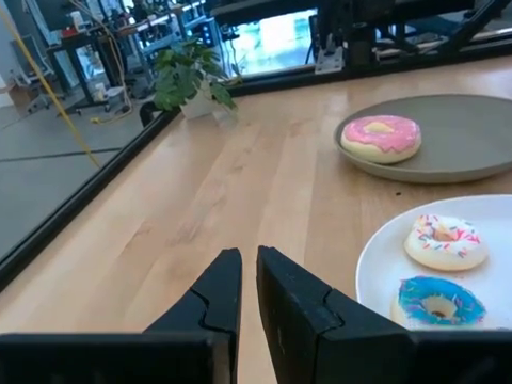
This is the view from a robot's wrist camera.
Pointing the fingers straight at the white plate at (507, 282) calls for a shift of 19 centimetres to the right and 8 centimetres down.
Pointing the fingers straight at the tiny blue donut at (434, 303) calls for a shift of 13 centimetres to the right and 8 centimetres down.
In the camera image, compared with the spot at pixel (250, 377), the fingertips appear higher.
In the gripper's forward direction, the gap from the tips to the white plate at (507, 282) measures 10 centimetres.
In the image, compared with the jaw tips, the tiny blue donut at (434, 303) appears lower.
